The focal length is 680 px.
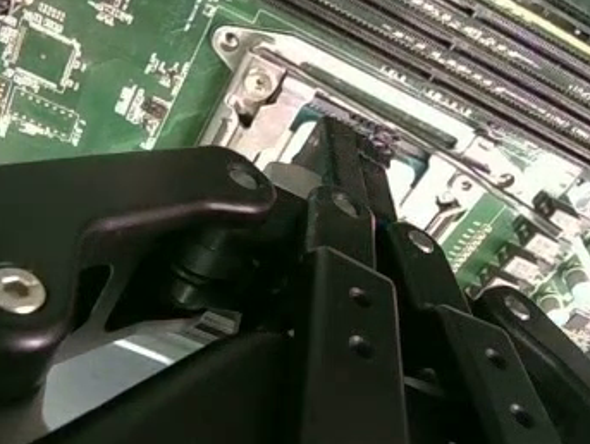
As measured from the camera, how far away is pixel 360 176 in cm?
13.8

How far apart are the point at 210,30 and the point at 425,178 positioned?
7.6 cm

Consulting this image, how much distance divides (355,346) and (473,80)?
5.03 inches

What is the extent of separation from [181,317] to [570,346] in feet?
0.212

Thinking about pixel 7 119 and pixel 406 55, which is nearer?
pixel 406 55

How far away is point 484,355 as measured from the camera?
0.306 ft

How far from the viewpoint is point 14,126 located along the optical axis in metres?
0.208

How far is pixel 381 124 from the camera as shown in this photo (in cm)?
19.6

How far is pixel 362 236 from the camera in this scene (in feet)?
0.375

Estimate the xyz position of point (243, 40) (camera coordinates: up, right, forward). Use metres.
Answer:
(0.050, -0.014, 0.187)

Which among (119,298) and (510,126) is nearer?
(119,298)

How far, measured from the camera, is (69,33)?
18.9cm

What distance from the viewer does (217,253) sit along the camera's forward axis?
10.5cm

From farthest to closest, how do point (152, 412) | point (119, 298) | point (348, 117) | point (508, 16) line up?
1. point (348, 117)
2. point (508, 16)
3. point (119, 298)
4. point (152, 412)

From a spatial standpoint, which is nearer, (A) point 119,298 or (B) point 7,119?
(A) point 119,298

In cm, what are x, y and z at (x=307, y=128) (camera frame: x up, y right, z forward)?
(2.7, 0.3, 19.3)

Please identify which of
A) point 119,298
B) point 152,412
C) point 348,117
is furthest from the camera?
point 348,117

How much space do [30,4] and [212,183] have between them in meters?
0.114

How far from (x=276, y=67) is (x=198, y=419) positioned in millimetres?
131

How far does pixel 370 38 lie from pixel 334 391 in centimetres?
12.7

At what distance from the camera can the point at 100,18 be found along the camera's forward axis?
186 mm

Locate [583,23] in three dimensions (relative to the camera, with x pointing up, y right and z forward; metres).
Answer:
(0.052, 0.076, 0.176)

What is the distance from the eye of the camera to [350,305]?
0.090 meters
